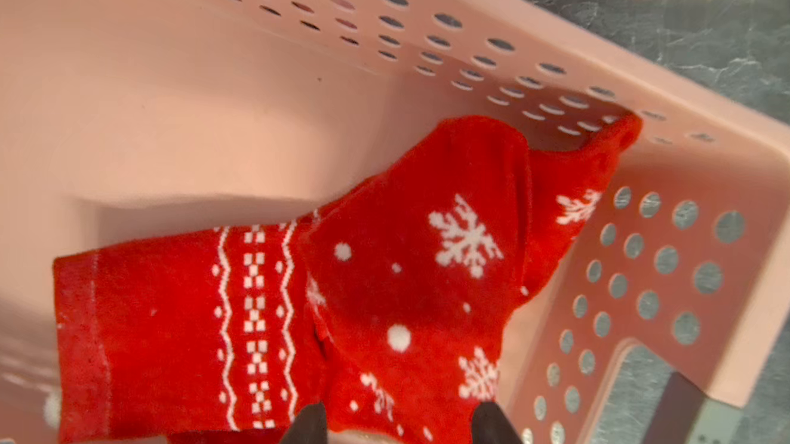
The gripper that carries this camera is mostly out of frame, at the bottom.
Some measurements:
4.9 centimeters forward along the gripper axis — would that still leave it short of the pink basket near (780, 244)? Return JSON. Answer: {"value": false}
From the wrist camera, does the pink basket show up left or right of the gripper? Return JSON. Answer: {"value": "right"}
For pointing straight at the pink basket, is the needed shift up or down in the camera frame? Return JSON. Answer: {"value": "up"}
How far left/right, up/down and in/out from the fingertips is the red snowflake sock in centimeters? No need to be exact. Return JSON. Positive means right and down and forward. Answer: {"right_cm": -1, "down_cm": -1, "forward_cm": 4}
